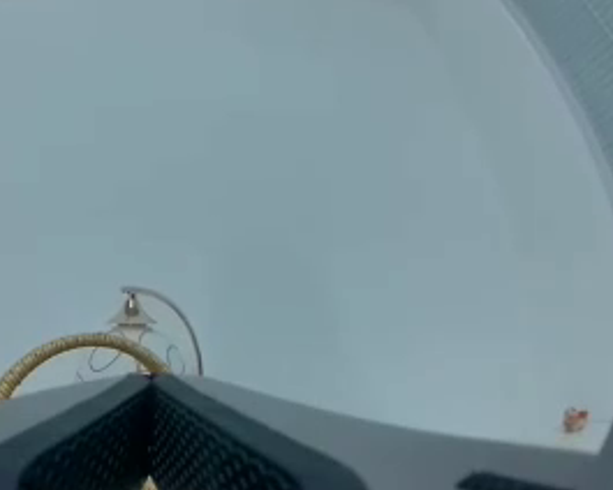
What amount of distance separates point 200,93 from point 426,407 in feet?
2.579

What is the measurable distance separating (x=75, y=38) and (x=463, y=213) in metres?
1.018

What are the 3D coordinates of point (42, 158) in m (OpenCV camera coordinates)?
(-0.457, -0.156, 0.486)

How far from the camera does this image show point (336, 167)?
0.777m

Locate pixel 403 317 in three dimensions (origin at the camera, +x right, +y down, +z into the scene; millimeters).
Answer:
(195, 142, 744)

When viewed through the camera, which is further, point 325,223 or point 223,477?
point 325,223

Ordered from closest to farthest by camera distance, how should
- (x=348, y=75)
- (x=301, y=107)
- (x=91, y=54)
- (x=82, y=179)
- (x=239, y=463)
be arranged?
1. (x=239, y=463)
2. (x=82, y=179)
3. (x=91, y=54)
4. (x=301, y=107)
5. (x=348, y=75)

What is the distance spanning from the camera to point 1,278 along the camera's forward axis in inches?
16.05

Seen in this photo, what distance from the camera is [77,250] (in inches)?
18.99

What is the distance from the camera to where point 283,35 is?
85.0 cm

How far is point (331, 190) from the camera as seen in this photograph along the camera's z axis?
0.752 m

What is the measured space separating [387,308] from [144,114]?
61.3cm

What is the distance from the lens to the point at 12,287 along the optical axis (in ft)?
1.359

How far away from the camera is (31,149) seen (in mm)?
479

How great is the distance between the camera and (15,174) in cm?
45.4

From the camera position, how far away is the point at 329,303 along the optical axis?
0.673m

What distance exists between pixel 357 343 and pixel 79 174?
595 mm

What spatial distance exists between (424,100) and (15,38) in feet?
3.549

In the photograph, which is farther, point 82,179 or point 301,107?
point 301,107

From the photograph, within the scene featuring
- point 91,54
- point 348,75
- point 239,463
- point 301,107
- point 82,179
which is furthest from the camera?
point 348,75

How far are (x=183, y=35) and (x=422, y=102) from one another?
0.668 meters

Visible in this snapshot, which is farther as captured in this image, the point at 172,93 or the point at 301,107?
the point at 301,107

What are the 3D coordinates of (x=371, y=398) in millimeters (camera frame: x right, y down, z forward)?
(130, 277, 665)
